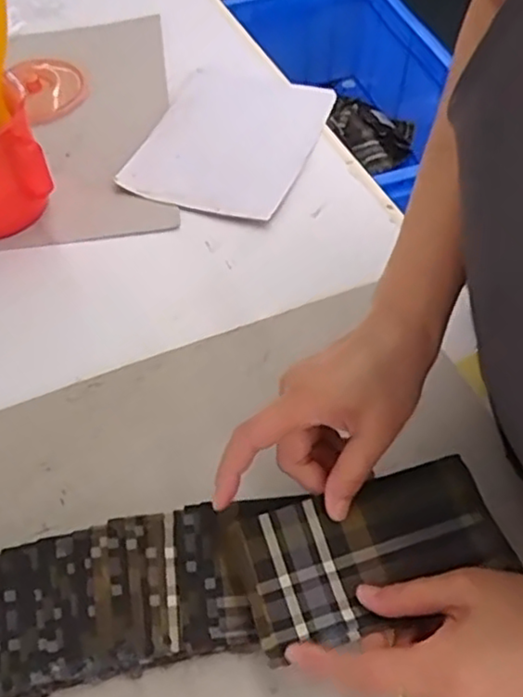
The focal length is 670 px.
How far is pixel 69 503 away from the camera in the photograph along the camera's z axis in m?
0.466

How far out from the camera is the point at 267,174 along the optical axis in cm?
64.4

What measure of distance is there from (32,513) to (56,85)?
0.500m

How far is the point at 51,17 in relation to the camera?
2.703 feet

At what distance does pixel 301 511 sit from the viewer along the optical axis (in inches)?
15.88

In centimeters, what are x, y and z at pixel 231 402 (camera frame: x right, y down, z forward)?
(-2.4, 4.3, 52.2)

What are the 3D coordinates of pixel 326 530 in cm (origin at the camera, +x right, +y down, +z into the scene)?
(3.8, 10.7, 39.6)

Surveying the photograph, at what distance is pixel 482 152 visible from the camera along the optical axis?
0.279 meters

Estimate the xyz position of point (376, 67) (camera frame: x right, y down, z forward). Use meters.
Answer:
(0.217, -0.537, 1.284)

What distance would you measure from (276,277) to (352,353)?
0.213m

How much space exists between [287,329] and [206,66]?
0.381m

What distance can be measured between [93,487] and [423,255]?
0.278 meters

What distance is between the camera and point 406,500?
0.406 metres

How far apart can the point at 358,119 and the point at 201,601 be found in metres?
0.930

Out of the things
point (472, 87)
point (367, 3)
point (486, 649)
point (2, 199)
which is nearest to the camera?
point (472, 87)

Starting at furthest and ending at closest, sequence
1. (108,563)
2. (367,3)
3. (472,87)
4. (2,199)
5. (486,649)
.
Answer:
(367,3), (2,199), (108,563), (486,649), (472,87)

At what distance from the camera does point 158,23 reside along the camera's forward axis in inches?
32.36

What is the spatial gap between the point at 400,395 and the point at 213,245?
279 millimetres

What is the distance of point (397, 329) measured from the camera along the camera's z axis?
38.7cm

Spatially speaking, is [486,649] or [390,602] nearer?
[486,649]

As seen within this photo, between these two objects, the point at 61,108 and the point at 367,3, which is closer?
the point at 61,108

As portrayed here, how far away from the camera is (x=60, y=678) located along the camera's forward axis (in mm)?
393
